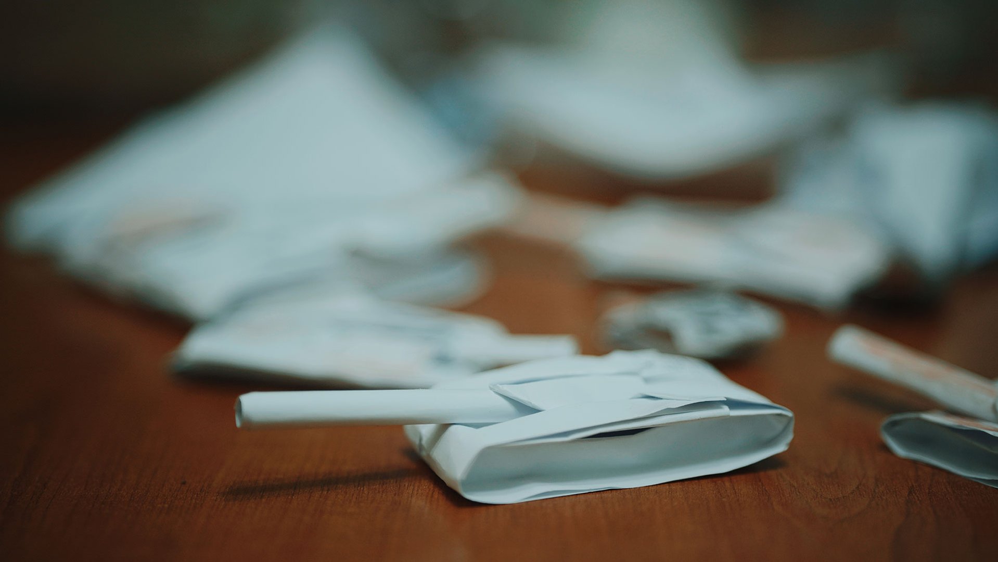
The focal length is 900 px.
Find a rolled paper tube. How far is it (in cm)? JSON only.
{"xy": [373, 407], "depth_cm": 18.1}
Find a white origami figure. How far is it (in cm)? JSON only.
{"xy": [559, 422], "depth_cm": 18.3}
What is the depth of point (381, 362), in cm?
24.1
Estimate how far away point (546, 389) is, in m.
0.20
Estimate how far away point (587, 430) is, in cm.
18.3
